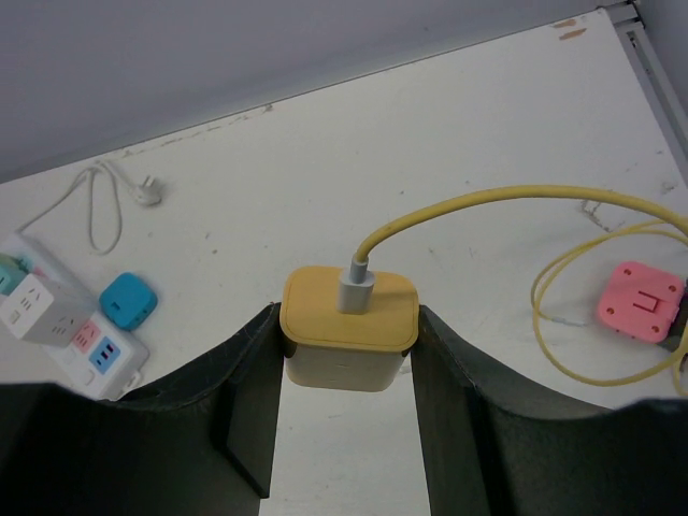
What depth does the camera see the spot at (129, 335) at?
0.514 m.

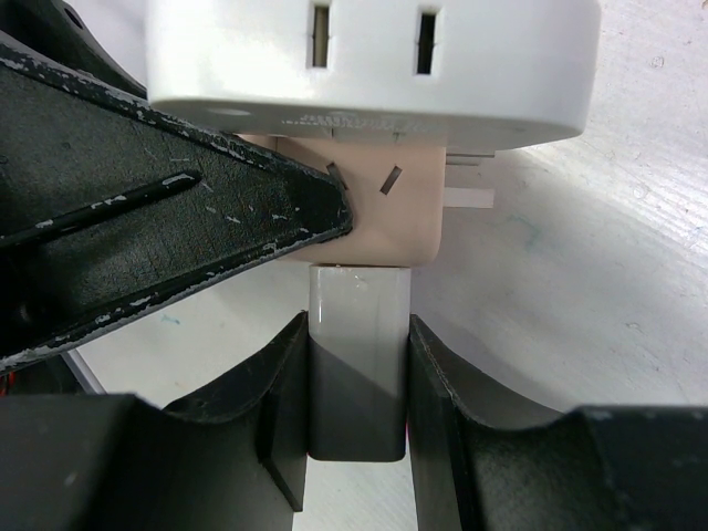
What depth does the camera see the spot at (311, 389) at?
0.121 m.

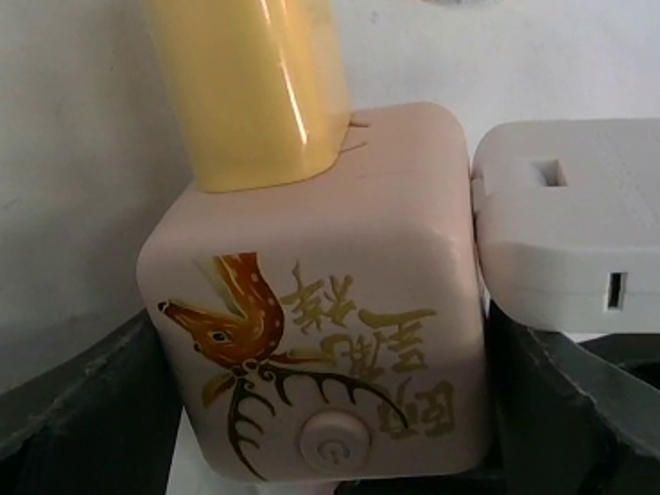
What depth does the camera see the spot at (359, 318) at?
0.117 m.

